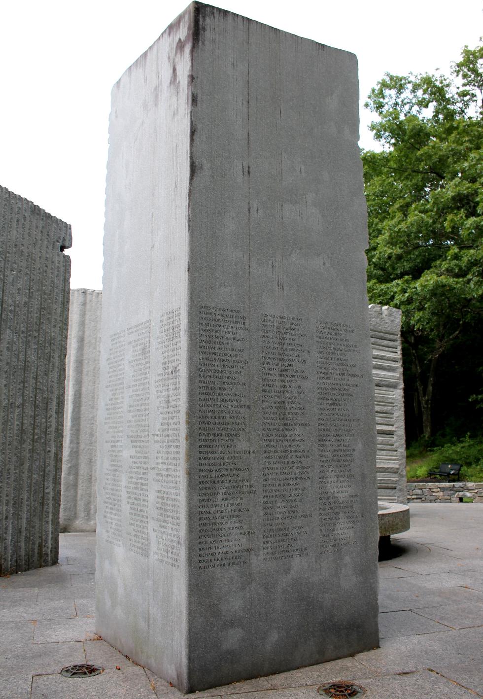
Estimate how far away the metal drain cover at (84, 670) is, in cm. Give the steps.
Edges: (59, 673), (103, 669)
Actual span ≈ 28.7 cm
Span in the image = sqrt((103 - 59)^2 + (673 - 669)^2) = 44 px
Focal length ≈ 620 px
Depth = focal length * actual span / span in the image = 620 * 28.7 / 44 = 404.4 cm
